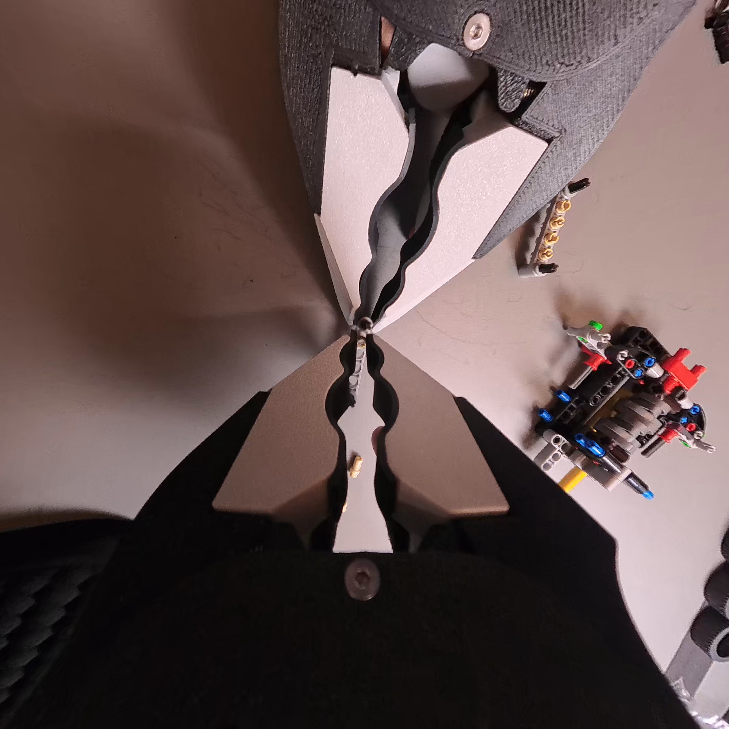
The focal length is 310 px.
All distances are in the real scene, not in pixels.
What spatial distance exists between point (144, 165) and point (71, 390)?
11.8 cm

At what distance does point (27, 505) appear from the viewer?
0.17m

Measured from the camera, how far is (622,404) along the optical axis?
0.18 meters

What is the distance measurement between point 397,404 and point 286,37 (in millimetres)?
99

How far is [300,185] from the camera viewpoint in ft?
0.50

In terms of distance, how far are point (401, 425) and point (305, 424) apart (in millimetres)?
27

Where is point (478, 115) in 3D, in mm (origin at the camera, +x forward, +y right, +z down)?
(97, 36, -78)

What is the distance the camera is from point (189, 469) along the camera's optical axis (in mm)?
72

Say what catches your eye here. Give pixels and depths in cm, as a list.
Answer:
- pinned beam (550, 232): 16.0 cm
- model (627, 406): 17.9 cm

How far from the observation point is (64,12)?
0.416ft

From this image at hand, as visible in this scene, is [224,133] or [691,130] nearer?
[224,133]

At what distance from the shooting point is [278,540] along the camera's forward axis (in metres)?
0.06

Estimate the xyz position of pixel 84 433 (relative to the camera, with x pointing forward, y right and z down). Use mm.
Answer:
(165, -151, 37)

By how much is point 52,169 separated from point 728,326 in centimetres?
39.0

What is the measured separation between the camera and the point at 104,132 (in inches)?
5.42

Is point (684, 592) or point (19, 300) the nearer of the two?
point (19, 300)

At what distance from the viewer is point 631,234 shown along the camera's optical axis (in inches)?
7.05

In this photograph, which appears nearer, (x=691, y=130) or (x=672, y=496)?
(x=691, y=130)
